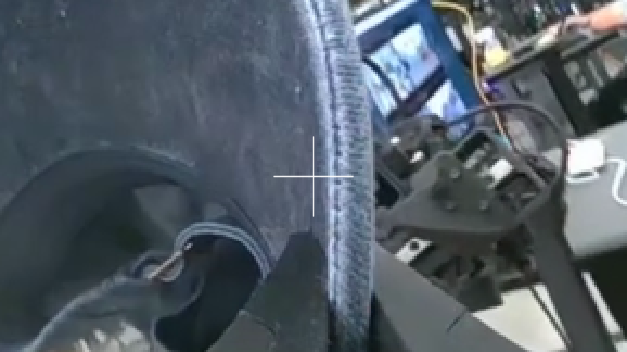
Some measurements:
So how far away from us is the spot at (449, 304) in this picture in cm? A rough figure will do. 8 cm
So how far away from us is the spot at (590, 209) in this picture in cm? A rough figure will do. 116 cm
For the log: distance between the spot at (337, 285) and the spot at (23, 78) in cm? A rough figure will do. 11 cm
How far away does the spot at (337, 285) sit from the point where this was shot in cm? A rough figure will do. 8 cm
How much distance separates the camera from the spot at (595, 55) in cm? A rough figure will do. 344 cm
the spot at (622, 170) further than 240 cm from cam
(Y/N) N
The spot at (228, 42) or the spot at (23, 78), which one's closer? The spot at (228, 42)
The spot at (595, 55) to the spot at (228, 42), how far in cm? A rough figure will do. 372 cm
